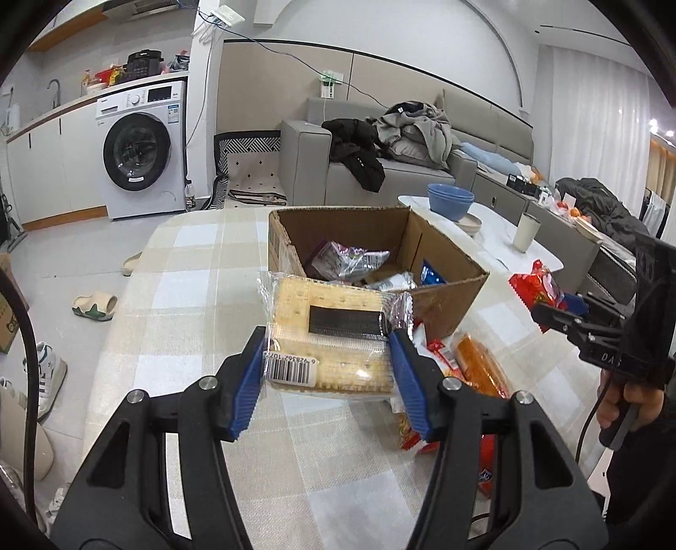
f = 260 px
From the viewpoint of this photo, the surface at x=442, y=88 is 2598 millimeters away.
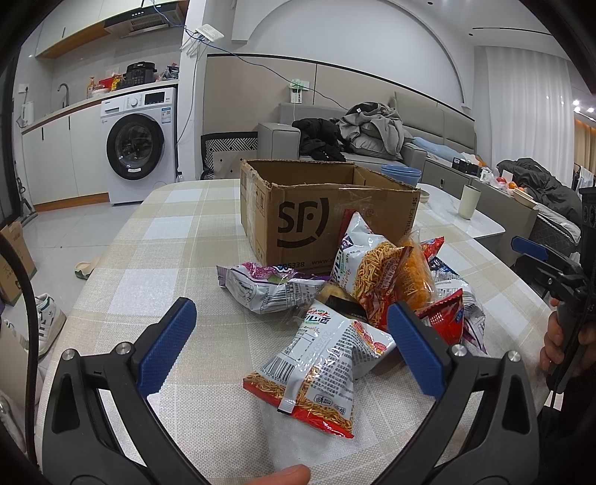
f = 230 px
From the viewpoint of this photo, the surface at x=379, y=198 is 335 millimeters away.
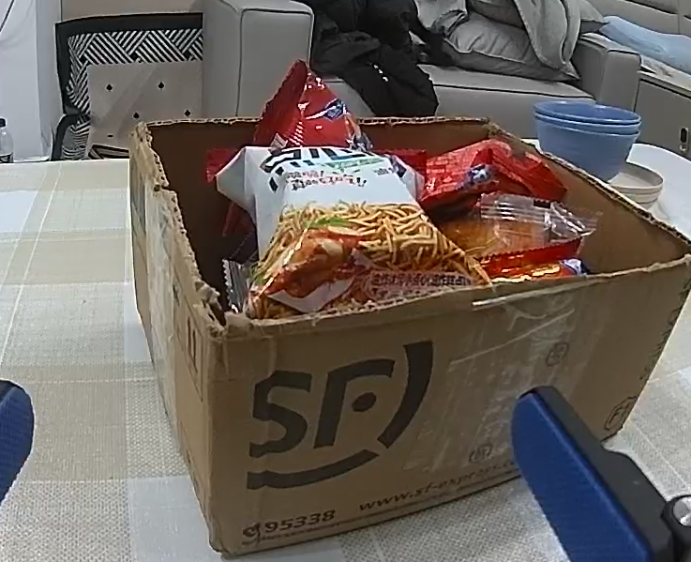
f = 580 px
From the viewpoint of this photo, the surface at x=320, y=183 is 219 millimeters away.
